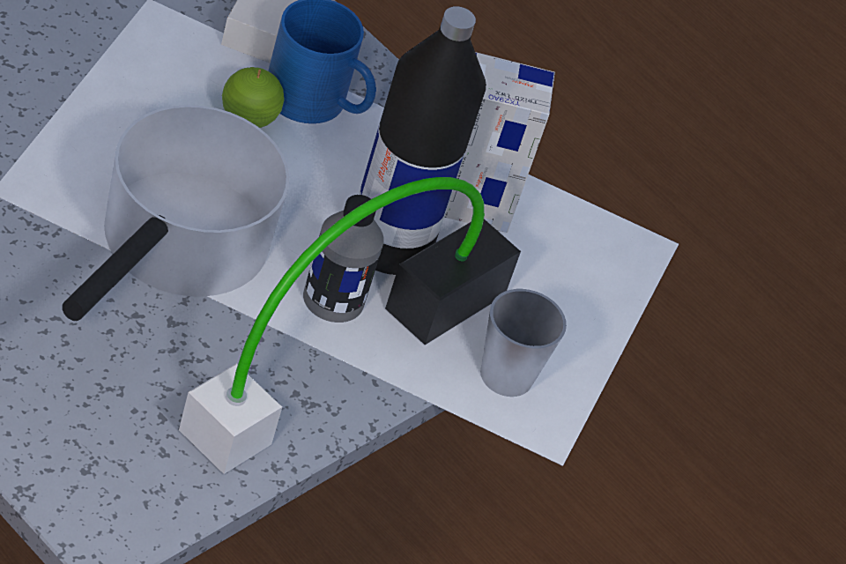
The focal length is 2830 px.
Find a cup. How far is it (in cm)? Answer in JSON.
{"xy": [520, 340], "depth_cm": 276.1}
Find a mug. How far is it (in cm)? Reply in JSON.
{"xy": [319, 61], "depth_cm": 287.1}
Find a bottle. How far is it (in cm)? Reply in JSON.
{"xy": [345, 267], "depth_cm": 270.1}
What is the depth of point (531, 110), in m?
2.768
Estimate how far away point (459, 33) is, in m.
2.619
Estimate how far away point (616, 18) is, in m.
4.411
